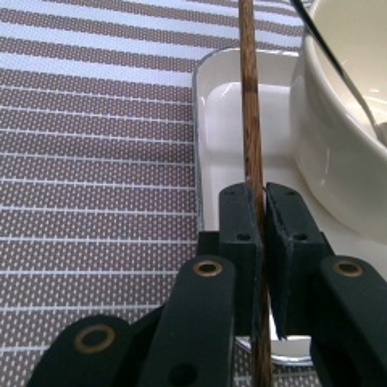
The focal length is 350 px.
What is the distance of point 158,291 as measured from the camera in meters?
0.133

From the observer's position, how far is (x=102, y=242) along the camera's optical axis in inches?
5.48

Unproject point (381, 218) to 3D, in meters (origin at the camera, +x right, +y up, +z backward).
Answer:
(0.063, -0.008, -0.112)

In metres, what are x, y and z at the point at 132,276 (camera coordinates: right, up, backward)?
(-0.023, -0.031, -0.134)

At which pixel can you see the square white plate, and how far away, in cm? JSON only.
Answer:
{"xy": [218, 103], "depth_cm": 18.3}

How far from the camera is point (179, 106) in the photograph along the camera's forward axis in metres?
0.180

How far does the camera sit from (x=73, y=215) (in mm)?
144

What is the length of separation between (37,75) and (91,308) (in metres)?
0.119

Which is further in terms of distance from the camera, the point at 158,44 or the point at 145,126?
the point at 158,44

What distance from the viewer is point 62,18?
20.2 centimetres

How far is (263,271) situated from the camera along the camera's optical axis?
94 millimetres

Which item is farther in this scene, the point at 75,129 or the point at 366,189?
the point at 75,129

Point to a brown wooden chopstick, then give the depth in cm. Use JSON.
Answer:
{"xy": [251, 103], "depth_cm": 13.4}

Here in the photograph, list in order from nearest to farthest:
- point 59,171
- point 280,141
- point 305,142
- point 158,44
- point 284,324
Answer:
point 284,324 → point 305,142 → point 59,171 → point 280,141 → point 158,44

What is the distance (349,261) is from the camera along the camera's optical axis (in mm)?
71

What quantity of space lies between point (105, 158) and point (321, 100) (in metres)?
0.096

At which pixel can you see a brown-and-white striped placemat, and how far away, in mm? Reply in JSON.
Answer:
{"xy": [41, 161], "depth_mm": 154}

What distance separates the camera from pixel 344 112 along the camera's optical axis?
0.317 feet

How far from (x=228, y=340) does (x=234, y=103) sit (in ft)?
0.492

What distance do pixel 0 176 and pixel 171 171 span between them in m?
0.069
